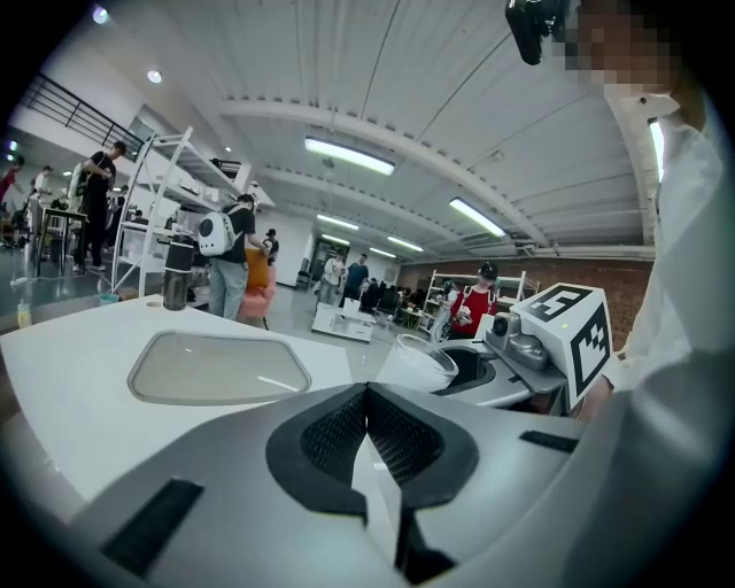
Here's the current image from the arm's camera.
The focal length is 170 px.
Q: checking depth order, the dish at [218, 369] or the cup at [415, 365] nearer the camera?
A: cup
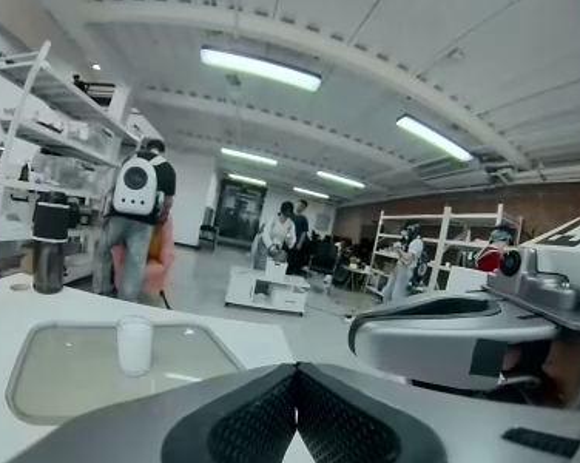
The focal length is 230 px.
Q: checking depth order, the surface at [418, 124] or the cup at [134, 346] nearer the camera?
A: cup at [134, 346]
